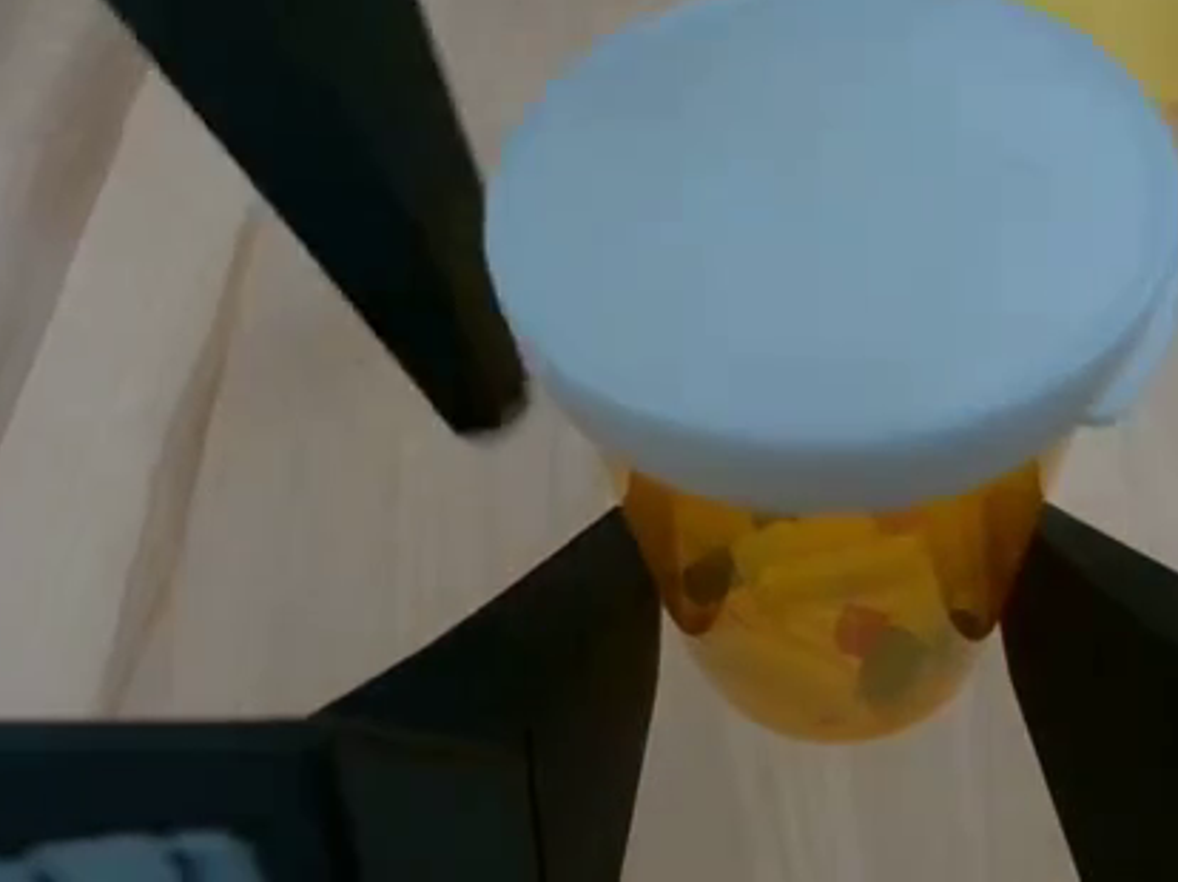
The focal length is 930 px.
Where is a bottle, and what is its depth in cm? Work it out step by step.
Pixel: (837, 186)
Edges: (621, 458), (1173, 151)
Size in pixels = √((1173 − 621)² + (458 − 151)²) = 632 px
Real size ≈ 4.0 cm
Distance = focal length × real size / size in pixels = 930 × 4.0 / 632 = 5.9 cm
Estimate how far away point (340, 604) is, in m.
0.20
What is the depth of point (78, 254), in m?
0.25
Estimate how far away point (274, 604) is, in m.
0.20
